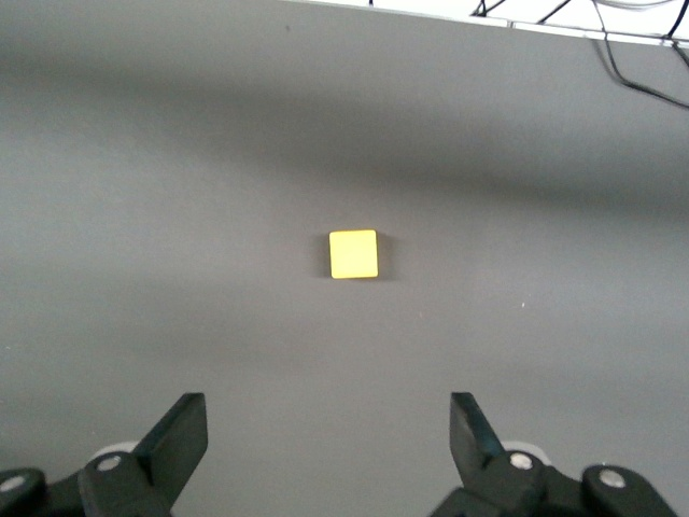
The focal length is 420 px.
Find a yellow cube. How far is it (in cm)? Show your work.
Position in the image: (352, 247)
Opposite edges: (352, 231), (354, 277)
Size in pixels = √((354 − 352)² + (277 − 231)²) = 46 px
True size ≈ 5.0 cm
Depth = focal length × true size / size in pixels = 420 × 5.0 / 46 = 45.7 cm
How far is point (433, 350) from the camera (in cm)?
50.5
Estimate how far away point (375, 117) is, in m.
0.480
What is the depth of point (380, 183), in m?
0.487
